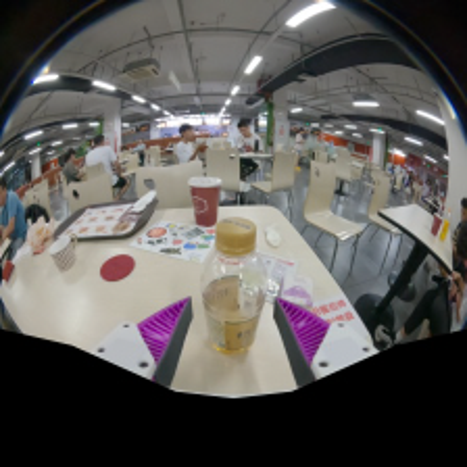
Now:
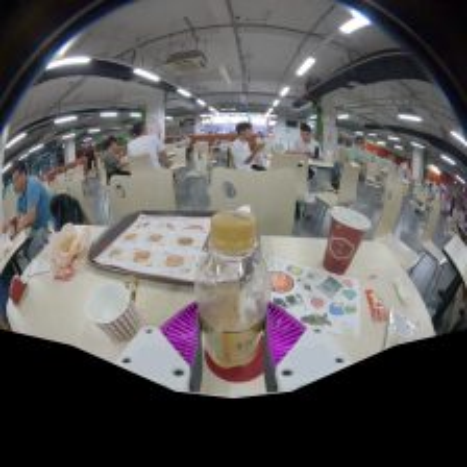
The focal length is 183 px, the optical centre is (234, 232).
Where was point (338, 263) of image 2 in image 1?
[201, 217]
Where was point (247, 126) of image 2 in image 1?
[187, 127]
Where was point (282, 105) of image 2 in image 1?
[236, 103]
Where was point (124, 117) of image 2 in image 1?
[83, 128]
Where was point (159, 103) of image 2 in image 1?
[115, 111]
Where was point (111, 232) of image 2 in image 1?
[67, 221]
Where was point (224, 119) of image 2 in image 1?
[178, 122]
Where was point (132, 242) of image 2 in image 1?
[79, 224]
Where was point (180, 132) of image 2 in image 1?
[136, 138]
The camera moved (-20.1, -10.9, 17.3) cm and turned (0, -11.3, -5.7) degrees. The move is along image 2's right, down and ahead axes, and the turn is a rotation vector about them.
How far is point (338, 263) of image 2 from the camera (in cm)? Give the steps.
In image 1: (201, 217)
Lens distortion: too large to triangulate
Estimated depth: about 32.6 cm
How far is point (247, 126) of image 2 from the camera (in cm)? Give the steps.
In image 1: (187, 127)
Lens distortion: too large to triangulate
Estimated depth: about 213.9 cm
